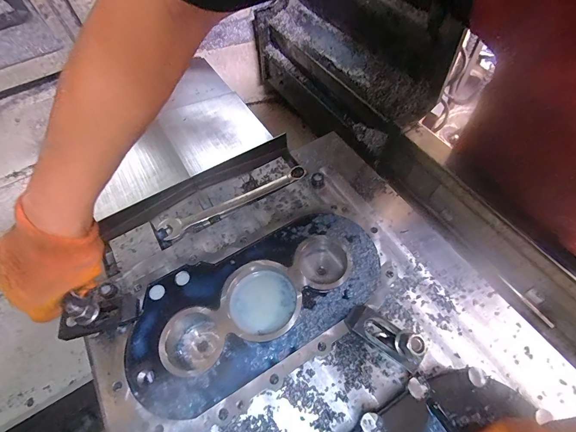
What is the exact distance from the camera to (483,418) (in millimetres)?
347

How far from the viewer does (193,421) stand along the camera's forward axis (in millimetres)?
365

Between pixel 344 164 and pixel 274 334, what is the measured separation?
380 mm

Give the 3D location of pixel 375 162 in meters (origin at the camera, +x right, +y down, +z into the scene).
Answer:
(0.239, -0.148, 0.839)

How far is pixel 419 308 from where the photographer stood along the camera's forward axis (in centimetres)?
46.1

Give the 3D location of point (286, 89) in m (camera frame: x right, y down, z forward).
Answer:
(-0.006, -0.477, 1.157)

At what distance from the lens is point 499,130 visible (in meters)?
0.422

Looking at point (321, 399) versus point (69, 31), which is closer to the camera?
point (321, 399)

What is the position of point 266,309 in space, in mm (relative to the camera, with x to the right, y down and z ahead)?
(-32, 138, 453)

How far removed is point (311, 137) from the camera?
4.421 feet

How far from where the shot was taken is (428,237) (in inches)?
21.73

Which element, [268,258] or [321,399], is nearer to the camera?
[321,399]

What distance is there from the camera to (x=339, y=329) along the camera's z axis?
409 mm

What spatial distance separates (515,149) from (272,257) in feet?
1.231

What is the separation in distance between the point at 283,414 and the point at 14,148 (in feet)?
4.506

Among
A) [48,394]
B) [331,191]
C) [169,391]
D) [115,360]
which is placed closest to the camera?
[169,391]

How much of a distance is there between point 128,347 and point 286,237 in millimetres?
266

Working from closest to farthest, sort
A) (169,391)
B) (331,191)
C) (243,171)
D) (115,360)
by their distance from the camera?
(169,391) < (115,360) < (331,191) < (243,171)

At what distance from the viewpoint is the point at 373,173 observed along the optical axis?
630mm

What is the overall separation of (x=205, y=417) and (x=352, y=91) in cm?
84.6

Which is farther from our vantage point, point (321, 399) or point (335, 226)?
point (335, 226)

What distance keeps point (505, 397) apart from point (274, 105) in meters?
1.274

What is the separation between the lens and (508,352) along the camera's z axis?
451mm
